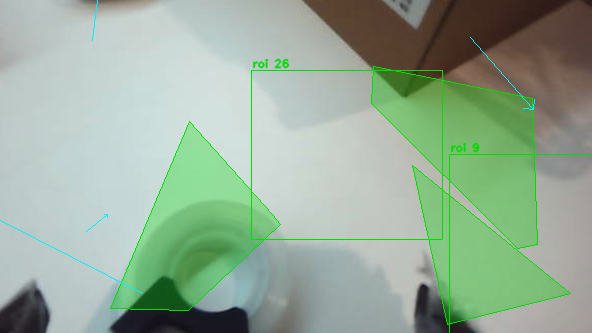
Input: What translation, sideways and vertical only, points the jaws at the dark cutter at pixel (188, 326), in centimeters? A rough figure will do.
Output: Left 1 cm; down 3 cm
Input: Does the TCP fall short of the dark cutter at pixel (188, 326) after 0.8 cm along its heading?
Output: Yes
